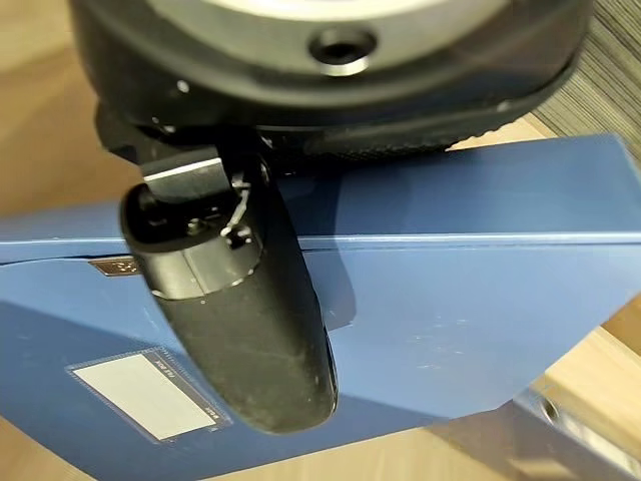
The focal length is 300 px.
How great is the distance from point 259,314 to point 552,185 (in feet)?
0.28

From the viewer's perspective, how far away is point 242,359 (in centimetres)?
6.7

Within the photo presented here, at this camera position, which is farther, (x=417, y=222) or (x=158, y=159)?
(x=417, y=222)

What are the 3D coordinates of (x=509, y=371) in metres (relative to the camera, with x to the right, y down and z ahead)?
(0.076, 0.048, 0.121)

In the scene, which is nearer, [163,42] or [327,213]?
[163,42]

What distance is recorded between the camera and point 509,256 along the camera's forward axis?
79 mm

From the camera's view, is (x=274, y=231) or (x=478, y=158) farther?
(x=478, y=158)

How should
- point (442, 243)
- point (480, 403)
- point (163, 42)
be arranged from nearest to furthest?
point (163, 42)
point (442, 243)
point (480, 403)

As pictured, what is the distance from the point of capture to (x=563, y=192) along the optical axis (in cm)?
8.2

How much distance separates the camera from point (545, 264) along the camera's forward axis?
8.2cm

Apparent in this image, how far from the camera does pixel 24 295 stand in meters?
0.09

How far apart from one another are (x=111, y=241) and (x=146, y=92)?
1.85 inches

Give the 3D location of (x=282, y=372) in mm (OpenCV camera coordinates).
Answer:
(-9, 29, 72)

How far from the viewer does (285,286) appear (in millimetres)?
64

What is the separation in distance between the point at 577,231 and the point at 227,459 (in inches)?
8.20

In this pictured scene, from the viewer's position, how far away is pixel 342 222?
8.0cm

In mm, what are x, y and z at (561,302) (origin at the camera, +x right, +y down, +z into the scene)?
(74, 16, 92)

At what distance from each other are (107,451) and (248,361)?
172 mm

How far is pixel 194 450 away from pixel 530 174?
0.21 m

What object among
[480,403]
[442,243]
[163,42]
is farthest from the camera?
[480,403]

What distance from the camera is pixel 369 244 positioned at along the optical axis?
0.08 meters

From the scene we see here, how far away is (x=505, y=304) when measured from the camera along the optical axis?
93 millimetres
